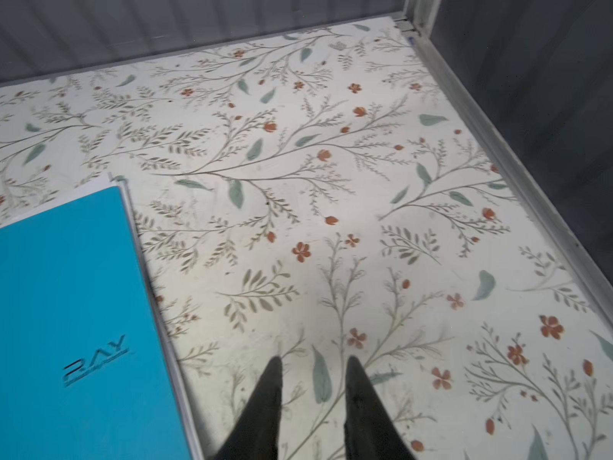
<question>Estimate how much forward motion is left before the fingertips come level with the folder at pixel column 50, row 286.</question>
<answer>Approx. 10.8 cm.</answer>
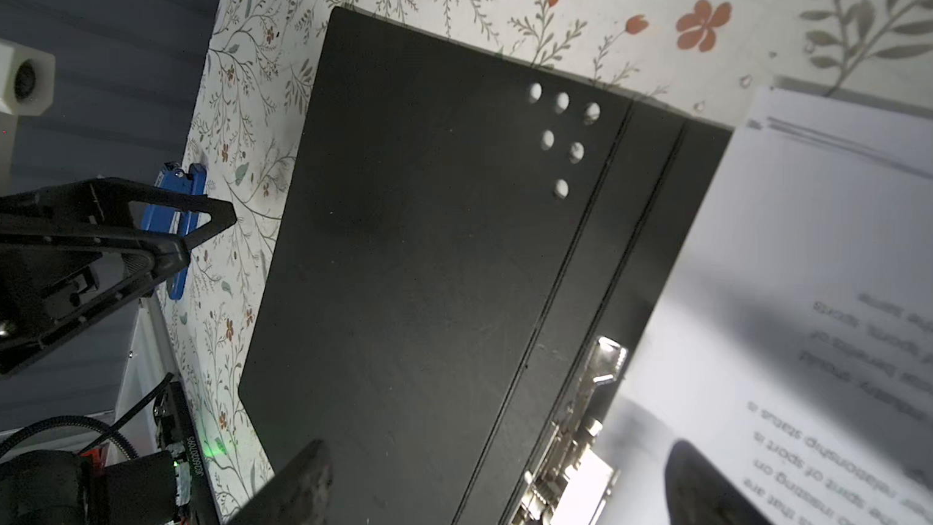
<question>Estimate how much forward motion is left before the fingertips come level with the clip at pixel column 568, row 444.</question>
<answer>Approx. 4.4 cm.</answer>
